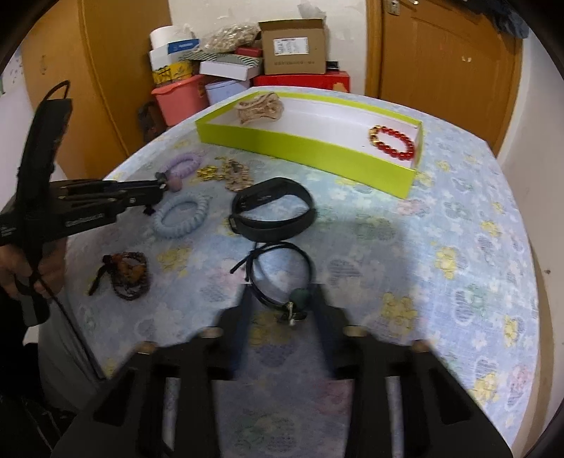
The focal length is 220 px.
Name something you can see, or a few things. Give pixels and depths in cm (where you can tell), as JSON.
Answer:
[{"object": "green ball", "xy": [300, 296], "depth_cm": 11.8}, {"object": "brown bead bracelet", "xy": [128, 273]}]

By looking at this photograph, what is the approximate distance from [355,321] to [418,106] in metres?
1.104

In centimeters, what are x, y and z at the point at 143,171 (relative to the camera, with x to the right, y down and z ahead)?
(-19.2, -9.0, 24.8)

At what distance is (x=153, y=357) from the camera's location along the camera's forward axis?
0.060 m

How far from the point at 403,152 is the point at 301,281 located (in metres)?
0.209

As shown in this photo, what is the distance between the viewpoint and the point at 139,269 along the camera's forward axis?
0.134m

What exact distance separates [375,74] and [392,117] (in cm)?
78.1

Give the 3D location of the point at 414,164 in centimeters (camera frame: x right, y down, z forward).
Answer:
(13.6, -7.3, 18.3)

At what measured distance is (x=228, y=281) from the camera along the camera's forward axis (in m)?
0.138

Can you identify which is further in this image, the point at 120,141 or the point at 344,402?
the point at 120,141

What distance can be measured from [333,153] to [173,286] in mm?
171

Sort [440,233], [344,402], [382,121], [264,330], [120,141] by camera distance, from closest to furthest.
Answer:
[344,402] < [264,330] < [440,233] < [382,121] < [120,141]

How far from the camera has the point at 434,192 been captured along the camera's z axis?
0.581ft

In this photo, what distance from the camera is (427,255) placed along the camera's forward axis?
0.444 feet

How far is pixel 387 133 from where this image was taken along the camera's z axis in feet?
0.826

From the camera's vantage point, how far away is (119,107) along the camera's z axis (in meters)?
0.560

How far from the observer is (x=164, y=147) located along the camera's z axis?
28.8cm

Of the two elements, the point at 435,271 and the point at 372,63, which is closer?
the point at 435,271
